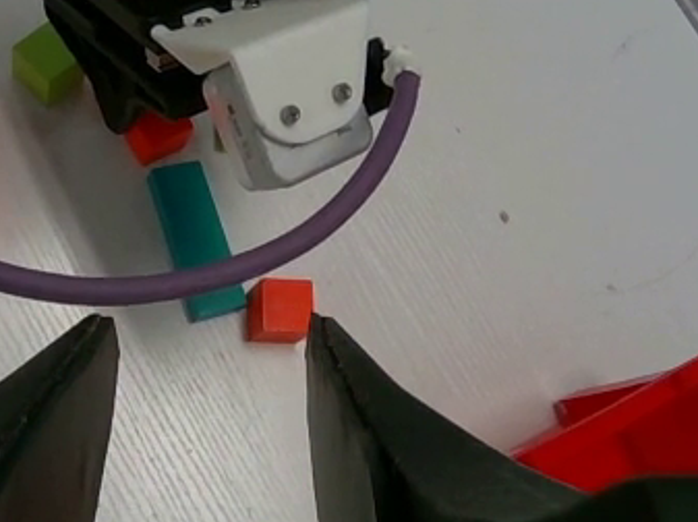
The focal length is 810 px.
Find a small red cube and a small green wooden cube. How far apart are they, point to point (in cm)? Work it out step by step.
Small red cube: at (278, 301), depth ≈ 37.0 cm
Small green wooden cube: at (48, 69), depth ≈ 37.6 cm
Difference in the image plane ≈ 15.1 cm
Depth difference = 37.6 - 37.0 = 0.6 cm
Total distance = √(difference in the image plane² + depth difference²) = √(15.1² + 0.6²) = 15.1 cm
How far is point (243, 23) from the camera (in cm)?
26.4
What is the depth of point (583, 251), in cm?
45.7
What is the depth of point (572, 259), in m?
0.45
